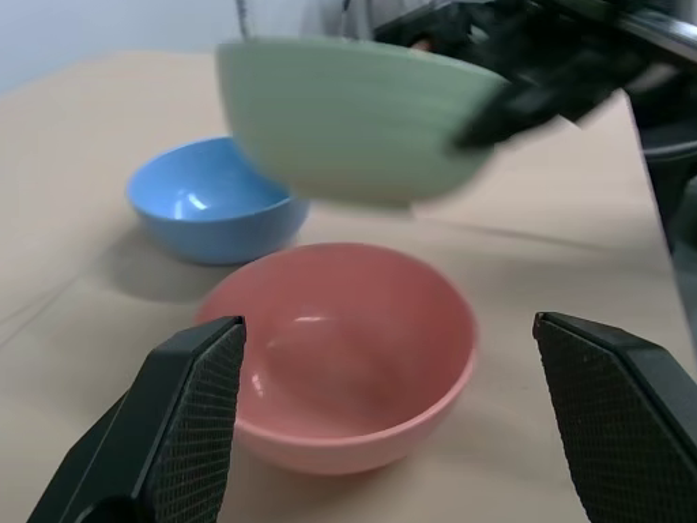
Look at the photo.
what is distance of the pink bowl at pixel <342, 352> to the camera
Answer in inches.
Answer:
around 11.7 inches
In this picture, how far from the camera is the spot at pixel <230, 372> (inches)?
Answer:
around 3.6 inches
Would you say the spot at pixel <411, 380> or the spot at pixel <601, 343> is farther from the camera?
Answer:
the spot at pixel <411, 380>
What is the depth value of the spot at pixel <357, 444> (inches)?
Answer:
around 7.8 inches
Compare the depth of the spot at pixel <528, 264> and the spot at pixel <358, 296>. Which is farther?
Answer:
the spot at pixel <528, 264>
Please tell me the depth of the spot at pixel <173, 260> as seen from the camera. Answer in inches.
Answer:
around 15.3 inches
